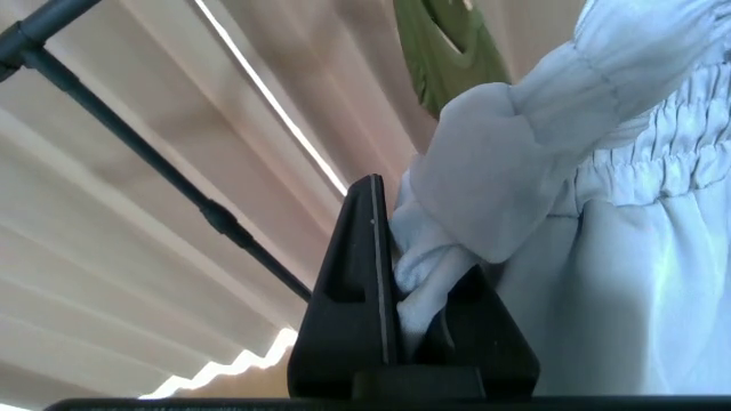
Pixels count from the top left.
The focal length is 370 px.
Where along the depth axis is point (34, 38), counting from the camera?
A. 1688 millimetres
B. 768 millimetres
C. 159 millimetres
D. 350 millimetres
D.

